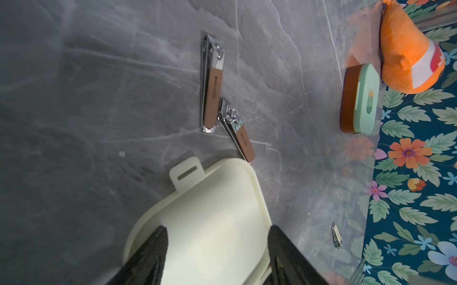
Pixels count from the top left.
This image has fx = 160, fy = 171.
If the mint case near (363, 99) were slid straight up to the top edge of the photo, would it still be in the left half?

no

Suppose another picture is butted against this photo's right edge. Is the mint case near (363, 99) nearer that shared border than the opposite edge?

yes

